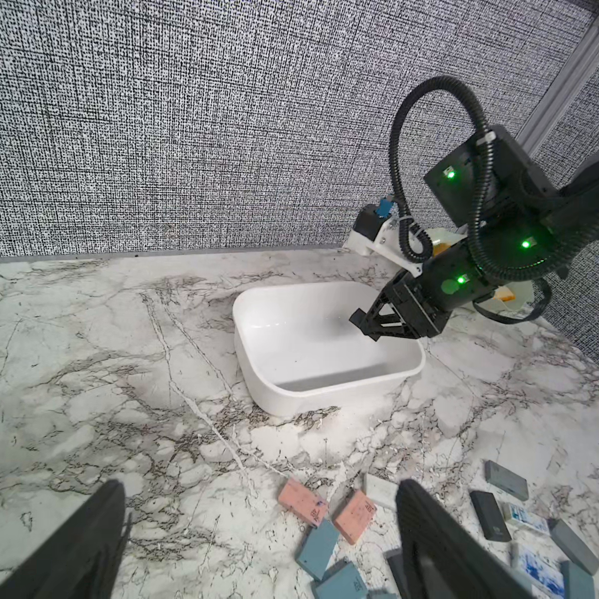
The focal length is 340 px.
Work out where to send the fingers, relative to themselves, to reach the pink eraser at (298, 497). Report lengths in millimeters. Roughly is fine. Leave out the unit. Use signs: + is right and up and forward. [+44, -224, +155]
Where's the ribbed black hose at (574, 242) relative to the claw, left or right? right
